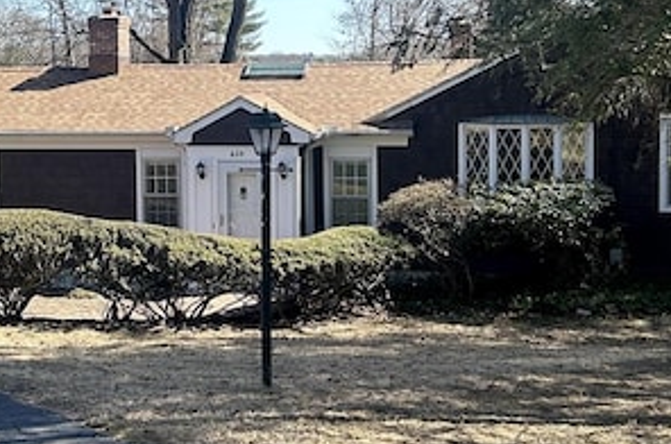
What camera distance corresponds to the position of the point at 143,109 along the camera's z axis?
18803mm

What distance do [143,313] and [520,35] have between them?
9.40 m

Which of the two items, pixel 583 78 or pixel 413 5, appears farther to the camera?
pixel 413 5

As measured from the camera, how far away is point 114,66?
20708mm

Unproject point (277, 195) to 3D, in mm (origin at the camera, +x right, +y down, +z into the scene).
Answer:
(-958, -431, 17513)

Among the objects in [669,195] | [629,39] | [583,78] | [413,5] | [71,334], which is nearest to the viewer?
[629,39]

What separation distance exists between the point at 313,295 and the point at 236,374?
4290 mm

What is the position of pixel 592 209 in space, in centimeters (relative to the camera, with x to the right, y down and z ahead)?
(379, -21, 1643)

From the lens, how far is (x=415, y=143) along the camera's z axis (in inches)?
700

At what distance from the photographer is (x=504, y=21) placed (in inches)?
260

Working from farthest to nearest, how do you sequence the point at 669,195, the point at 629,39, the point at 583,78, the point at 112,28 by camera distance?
1. the point at 112,28
2. the point at 669,195
3. the point at 583,78
4. the point at 629,39

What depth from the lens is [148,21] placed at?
130 feet

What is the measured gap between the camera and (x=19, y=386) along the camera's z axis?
9678 mm

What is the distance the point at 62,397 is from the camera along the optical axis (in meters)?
9.22

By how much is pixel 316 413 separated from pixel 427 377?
7.60 ft

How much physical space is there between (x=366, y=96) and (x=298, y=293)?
5.72 metres

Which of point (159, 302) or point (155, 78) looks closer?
point (159, 302)

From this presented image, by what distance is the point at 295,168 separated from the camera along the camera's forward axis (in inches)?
689

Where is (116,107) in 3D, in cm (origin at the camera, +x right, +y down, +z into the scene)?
(-397, -207, 1894)

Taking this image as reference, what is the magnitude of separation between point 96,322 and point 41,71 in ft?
26.7

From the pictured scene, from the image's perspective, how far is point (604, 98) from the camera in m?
8.54

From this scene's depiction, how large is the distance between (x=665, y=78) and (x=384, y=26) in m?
36.6

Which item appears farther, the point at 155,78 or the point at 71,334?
the point at 155,78
